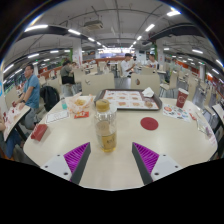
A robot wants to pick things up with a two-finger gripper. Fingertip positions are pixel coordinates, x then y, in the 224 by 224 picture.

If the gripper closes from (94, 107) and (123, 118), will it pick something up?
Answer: Yes

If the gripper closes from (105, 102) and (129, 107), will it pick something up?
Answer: No

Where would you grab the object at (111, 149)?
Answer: [[94, 109], [119, 119]]

